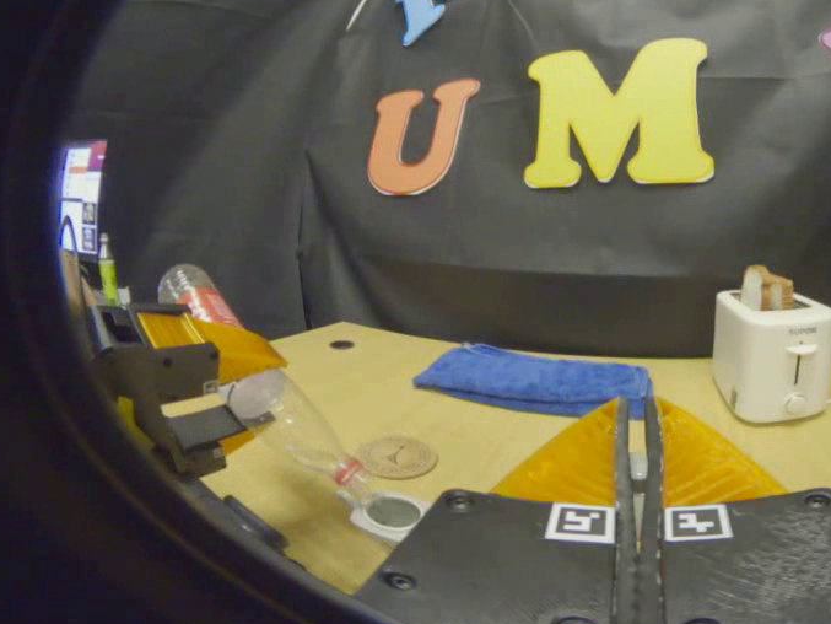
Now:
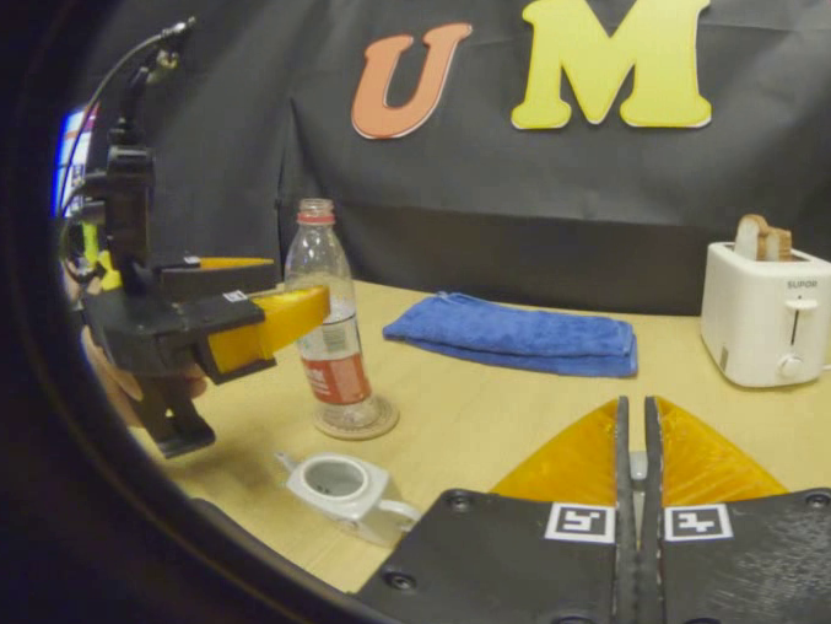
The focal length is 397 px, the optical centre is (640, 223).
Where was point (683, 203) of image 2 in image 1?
[691, 255]
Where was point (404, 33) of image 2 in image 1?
[414, 88]
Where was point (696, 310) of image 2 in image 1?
[708, 353]
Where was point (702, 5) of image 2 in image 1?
[700, 58]
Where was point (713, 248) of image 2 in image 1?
[721, 297]
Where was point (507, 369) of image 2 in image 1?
[534, 415]
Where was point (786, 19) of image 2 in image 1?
[781, 65]
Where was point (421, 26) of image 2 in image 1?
[430, 81]
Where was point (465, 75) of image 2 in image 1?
[477, 133]
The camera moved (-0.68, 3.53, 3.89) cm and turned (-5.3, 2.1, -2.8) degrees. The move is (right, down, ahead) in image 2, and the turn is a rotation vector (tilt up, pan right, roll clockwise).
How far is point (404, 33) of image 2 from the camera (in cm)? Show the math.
In image 1: (414, 88)
Lens distortion: too large to triangulate
Estimated depth ≈ 74.1 cm
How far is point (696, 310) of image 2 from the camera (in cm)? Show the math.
In image 1: (708, 353)
Lens distortion: too large to triangulate
Estimated depth ≈ 64.9 cm
